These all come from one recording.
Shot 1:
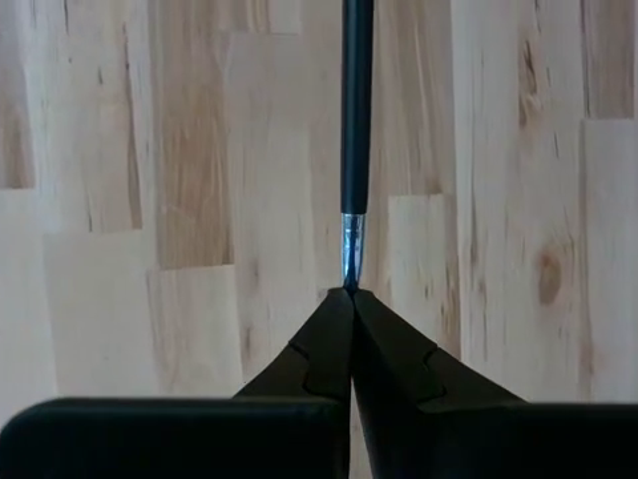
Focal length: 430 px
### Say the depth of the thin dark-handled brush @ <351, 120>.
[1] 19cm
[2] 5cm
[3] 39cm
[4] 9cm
4

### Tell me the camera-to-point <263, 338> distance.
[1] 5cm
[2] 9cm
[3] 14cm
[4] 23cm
4

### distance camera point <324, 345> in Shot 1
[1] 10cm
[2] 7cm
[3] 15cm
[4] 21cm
2

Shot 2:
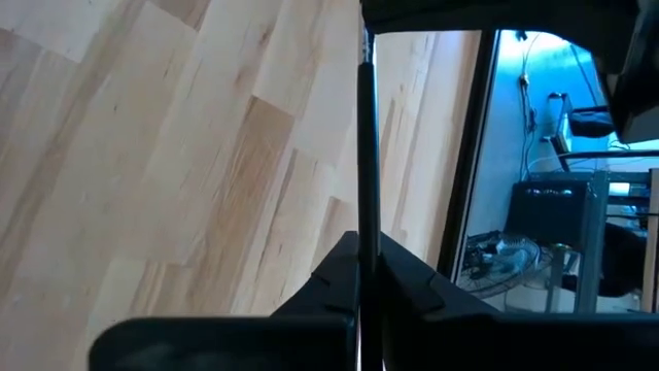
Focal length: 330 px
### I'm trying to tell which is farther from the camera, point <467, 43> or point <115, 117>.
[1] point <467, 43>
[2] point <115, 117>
1

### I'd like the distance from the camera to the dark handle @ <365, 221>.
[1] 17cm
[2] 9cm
2

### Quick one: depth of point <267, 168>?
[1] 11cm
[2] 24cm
2

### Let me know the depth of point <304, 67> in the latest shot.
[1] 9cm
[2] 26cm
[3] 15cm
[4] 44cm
2

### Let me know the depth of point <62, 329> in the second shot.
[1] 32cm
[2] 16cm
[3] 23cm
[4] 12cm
2

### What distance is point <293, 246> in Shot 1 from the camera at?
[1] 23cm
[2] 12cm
1

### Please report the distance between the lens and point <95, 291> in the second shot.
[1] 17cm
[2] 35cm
1

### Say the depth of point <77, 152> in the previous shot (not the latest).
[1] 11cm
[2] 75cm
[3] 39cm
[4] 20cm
4

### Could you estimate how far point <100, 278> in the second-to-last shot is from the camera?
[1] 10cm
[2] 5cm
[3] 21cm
3

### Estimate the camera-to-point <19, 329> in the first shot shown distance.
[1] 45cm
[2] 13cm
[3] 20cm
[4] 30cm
3

